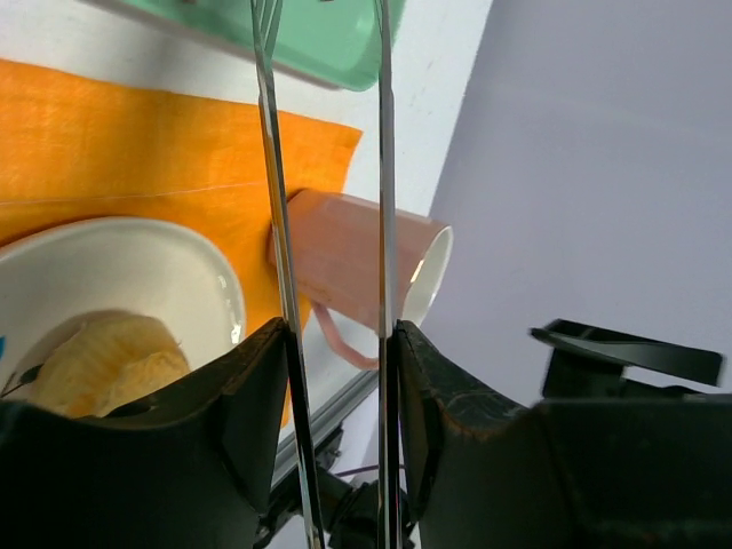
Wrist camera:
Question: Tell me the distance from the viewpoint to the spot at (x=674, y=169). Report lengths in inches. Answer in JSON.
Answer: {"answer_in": 23.0}

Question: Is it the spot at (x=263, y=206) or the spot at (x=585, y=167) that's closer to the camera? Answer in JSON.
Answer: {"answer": "spot at (x=263, y=206)"}

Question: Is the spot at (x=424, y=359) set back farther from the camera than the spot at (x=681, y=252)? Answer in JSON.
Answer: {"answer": false}

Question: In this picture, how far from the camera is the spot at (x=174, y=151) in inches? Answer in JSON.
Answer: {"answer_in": 8.1}

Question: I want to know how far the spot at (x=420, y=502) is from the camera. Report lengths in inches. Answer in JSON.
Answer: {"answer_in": 3.0}

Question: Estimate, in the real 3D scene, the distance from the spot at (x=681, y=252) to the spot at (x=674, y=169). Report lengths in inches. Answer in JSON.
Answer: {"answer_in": 4.3}

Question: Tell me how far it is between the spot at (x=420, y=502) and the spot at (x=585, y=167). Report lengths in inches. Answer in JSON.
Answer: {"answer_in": 26.1}

